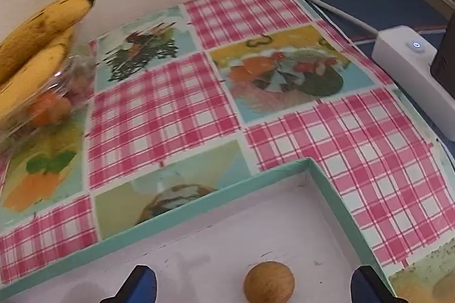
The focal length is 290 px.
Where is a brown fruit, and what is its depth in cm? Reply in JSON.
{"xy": [268, 286], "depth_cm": 13.6}
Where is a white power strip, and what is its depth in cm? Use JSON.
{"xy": [426, 80], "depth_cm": 18.4}
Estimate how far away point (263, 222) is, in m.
0.17
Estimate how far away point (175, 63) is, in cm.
25.1
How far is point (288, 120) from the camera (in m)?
0.20
